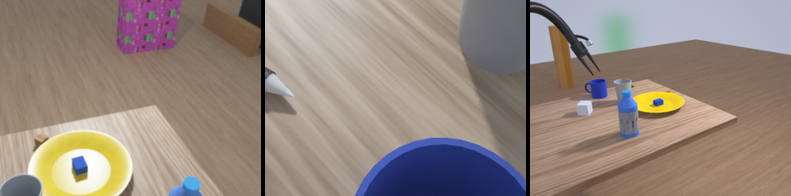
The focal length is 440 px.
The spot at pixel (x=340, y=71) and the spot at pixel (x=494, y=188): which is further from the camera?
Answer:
the spot at pixel (x=340, y=71)
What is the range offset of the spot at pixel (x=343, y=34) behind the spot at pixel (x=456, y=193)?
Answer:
0.062 meters
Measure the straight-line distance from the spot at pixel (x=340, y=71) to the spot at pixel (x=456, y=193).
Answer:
0.107 meters
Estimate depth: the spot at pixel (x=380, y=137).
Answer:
0.264 meters
